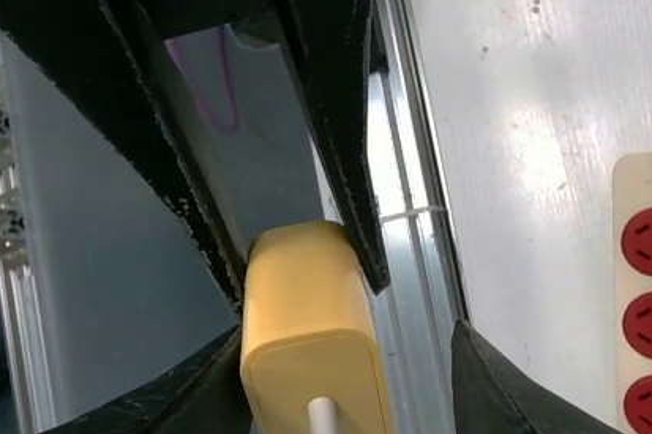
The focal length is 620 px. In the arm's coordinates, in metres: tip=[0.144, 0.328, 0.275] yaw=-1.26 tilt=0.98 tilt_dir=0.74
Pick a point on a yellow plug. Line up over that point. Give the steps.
Yellow plug: pixel (308, 349)
Going straight down, the gripper lands at: (605, 283)
Error right in the image ≈ 0.010 m, ignoring height (the point only appears left of the landing spot because of the viewpoint)
Error up in the image ≈ 0.003 m
Image right, in the arm's axes = (cos(yaw), sin(yaw)) = (cos(-1.26), sin(-1.26)) = (0.306, -0.952)
Image up, in the arm's axes = (-sin(yaw), cos(yaw)) = (0.952, 0.306)
Move = error right * image right + error up * image up = 0.010 * (0.306, -0.952) + 0.003 * (0.952, 0.306) = (0.006, -0.009) m
New position = tip + move = (0.144, 0.328) + (0.006, -0.009) = (0.150, 0.319) m
Distance to move = sqrt(0.006^2 + (-0.009)^2) = 0.011 m
Lined up before the move (within 0.02 m)? 0.011 < 0.02, so yes
